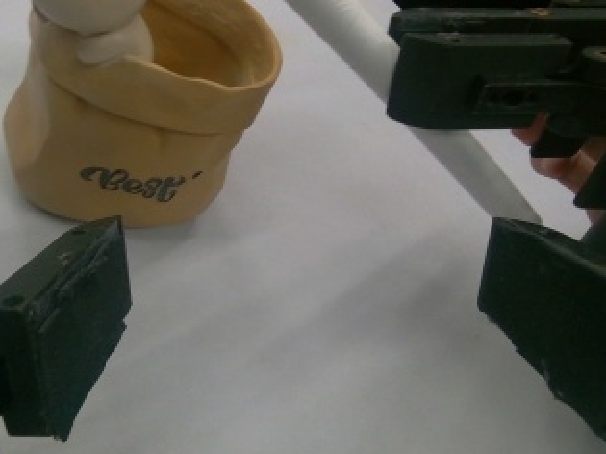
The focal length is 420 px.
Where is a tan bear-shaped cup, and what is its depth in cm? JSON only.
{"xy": [127, 122], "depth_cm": 12.1}
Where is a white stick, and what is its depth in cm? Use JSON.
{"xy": [339, 20], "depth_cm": 10.1}
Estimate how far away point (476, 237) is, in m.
0.280
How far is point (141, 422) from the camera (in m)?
0.131
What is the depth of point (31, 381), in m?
0.062
